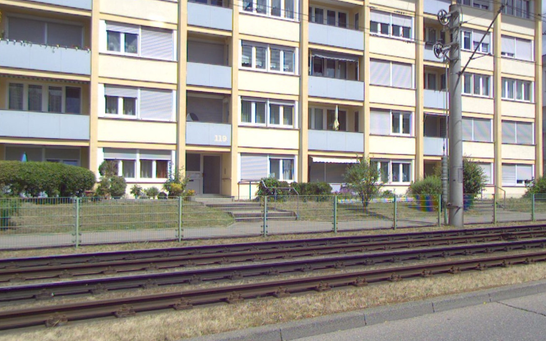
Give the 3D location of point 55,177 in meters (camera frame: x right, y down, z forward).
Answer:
(-7.92, 0.25, 17.74)

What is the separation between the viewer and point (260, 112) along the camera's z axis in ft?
80.1

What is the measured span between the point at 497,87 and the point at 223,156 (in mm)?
18305

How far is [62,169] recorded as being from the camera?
17.8 metres

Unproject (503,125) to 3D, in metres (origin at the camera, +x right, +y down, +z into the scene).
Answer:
(14.65, -2.79, 31.15)

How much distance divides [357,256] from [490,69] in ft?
82.8

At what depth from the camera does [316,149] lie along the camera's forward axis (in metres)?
25.0

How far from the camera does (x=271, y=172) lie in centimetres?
2455

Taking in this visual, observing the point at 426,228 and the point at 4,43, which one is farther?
the point at 4,43

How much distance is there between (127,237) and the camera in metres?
12.0

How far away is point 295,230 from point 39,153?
12286mm

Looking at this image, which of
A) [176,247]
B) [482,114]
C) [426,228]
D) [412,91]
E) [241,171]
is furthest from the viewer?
[482,114]

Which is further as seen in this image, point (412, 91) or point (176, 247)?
point (412, 91)

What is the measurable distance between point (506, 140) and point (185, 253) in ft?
89.7

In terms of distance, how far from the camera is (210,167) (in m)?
23.8

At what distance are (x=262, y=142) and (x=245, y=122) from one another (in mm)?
1291

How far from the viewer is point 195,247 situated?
11.3 m

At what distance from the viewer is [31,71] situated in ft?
63.8

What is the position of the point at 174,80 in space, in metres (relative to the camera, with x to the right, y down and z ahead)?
(-4.47, -3.91, 22.05)

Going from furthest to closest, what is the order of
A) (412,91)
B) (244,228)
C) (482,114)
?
(482,114) > (412,91) > (244,228)

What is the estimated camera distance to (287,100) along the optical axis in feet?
80.8

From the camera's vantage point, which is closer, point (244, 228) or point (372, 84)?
point (244, 228)

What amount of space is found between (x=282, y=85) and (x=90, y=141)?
9512 millimetres
